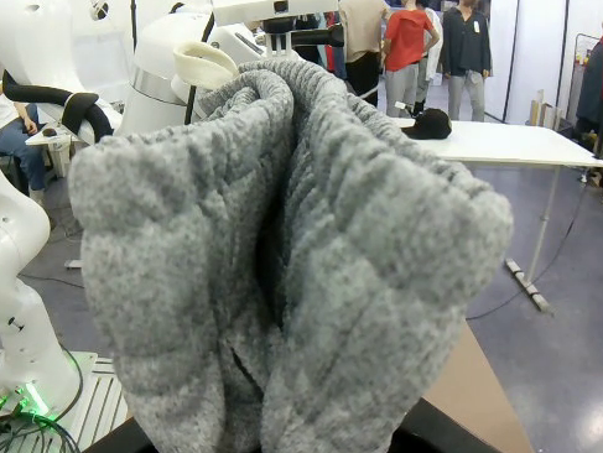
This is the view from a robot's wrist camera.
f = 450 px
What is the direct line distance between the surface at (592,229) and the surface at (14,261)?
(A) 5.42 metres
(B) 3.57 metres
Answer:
(B) 3.57 metres
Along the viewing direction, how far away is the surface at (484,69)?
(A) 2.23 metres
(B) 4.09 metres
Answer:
(B) 4.09 metres
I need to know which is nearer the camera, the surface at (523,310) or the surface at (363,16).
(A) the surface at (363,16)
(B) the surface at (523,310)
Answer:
(B) the surface at (523,310)
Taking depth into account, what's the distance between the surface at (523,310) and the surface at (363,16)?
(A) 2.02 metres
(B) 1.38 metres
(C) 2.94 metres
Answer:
(C) 2.94 metres
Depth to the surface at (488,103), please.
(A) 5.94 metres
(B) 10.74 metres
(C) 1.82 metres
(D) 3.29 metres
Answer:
(A) 5.94 metres
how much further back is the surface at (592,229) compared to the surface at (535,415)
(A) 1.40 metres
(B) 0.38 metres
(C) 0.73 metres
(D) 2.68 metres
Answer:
(A) 1.40 metres
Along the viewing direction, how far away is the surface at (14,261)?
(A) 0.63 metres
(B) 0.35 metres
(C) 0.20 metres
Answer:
(A) 0.63 metres
